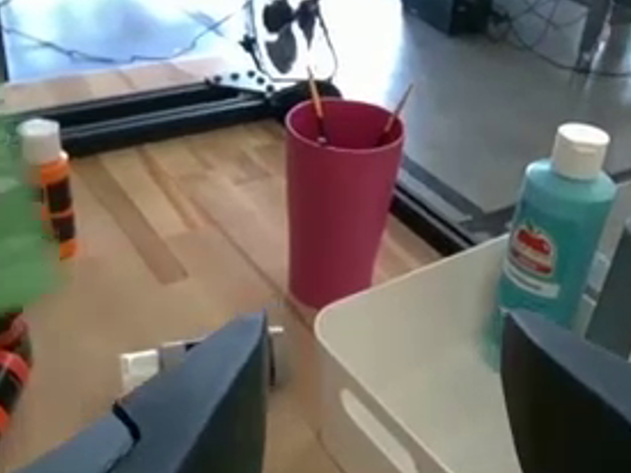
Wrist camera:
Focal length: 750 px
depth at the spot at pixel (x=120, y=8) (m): 3.459
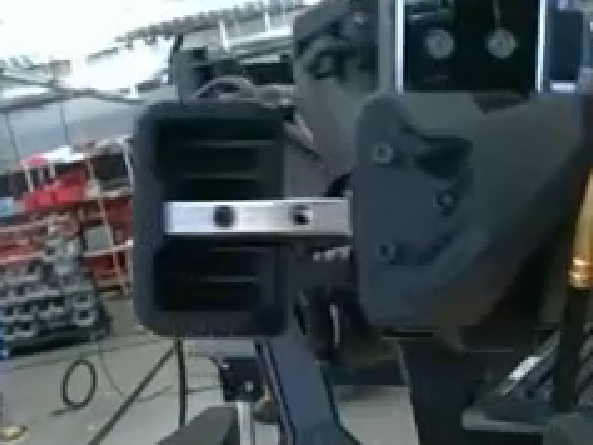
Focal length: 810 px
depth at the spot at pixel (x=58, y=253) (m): 5.229
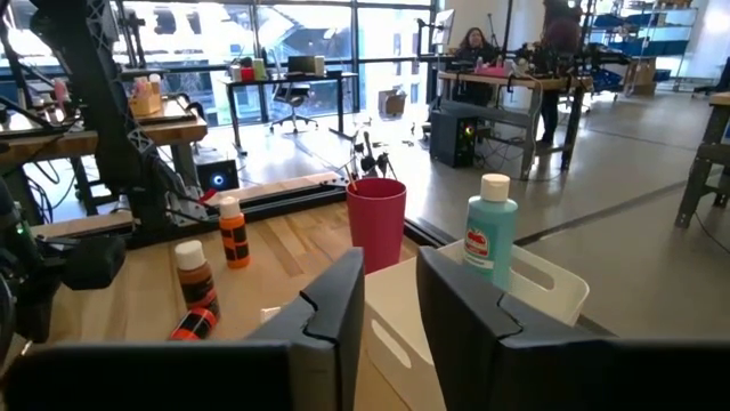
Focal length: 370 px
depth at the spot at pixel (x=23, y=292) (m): 0.353
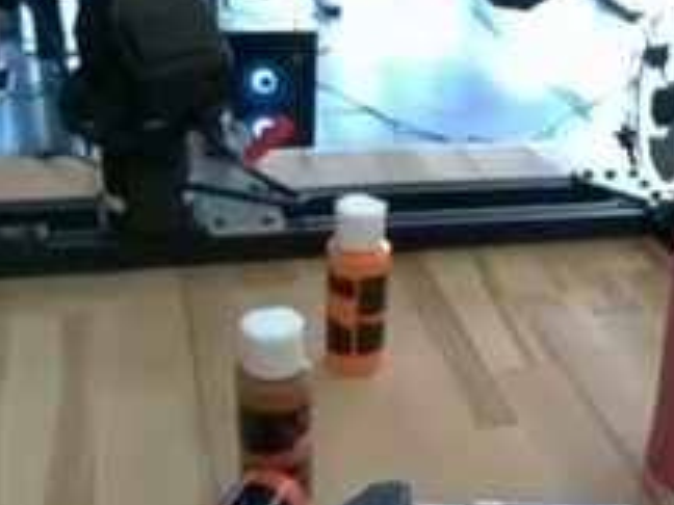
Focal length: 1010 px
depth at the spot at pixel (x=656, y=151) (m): 2.436
